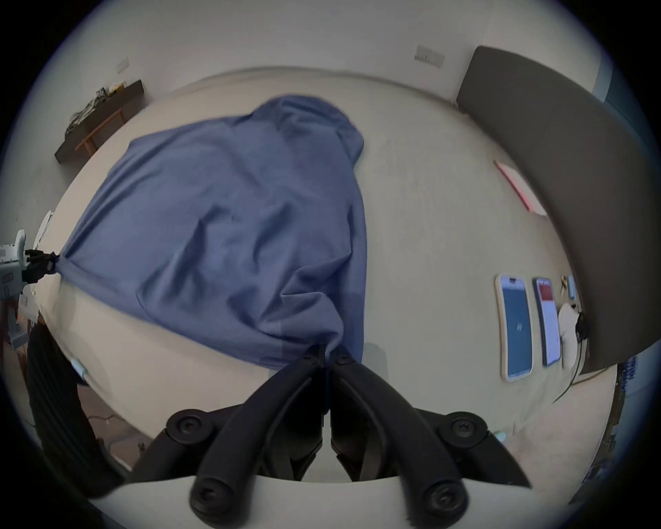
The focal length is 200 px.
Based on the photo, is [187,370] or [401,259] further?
[401,259]

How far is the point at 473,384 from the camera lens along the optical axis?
0.508 feet

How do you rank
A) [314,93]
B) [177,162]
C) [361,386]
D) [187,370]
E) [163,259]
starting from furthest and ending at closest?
[314,93] → [177,162] → [163,259] → [187,370] → [361,386]

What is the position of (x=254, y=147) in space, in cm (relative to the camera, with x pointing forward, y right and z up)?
(27.4, -12.7, 19.6)

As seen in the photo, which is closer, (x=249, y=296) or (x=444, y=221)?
(x=249, y=296)

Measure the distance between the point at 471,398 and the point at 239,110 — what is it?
0.745 metres

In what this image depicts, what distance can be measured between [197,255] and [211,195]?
0.308 ft

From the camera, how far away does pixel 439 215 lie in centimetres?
25.9

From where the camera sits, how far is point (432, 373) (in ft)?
0.529

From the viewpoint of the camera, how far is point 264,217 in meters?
0.207

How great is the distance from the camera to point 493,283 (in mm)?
216

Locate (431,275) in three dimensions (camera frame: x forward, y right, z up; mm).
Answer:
(212, 119, -12)

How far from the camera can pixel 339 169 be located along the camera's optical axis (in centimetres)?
25.7

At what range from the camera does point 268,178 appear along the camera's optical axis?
242 millimetres

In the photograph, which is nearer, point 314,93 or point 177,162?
point 177,162

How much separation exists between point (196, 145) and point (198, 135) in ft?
0.138

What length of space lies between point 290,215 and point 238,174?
0.118 m

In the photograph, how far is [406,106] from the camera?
1.669 feet

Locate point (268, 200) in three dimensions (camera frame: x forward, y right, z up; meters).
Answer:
(0.222, -0.076, 0.078)

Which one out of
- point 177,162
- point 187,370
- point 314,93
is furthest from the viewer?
point 314,93

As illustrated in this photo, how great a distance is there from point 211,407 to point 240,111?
0.608 meters

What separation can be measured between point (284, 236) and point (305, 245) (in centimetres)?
2.7

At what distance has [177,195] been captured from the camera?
0.711 ft
